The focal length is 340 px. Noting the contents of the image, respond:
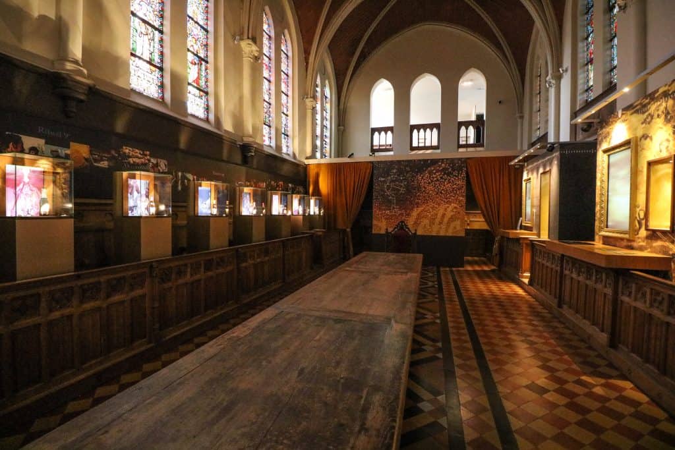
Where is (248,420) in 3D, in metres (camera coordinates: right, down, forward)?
(-0.31, 0.68, 1.18)

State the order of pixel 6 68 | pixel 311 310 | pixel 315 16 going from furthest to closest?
pixel 315 16
pixel 6 68
pixel 311 310

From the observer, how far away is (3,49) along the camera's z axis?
3312mm

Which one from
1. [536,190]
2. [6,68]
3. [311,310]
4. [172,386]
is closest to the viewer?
[172,386]

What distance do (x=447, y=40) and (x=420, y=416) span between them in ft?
46.9

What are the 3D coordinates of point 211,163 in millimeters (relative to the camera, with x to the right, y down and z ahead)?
(-2343, -1138, 6324)

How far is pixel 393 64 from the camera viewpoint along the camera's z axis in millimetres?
13859

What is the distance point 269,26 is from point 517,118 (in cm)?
917

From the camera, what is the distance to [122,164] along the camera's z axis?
14.9ft

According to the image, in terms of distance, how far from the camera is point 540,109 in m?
10.9

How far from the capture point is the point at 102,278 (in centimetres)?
310

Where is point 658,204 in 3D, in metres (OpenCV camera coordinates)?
(3.82, -0.24, 4.05)

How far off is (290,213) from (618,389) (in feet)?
21.3

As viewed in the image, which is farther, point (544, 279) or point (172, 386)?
point (544, 279)

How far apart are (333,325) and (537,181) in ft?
25.4

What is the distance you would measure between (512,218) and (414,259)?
19.8 feet

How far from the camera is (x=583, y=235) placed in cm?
663

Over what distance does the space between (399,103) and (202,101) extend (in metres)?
9.24

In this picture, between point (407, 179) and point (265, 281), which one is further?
point (407, 179)

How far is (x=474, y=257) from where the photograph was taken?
12133 millimetres

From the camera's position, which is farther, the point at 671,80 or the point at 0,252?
the point at 671,80

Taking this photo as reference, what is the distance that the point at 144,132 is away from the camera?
4848 mm

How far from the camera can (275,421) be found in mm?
1175
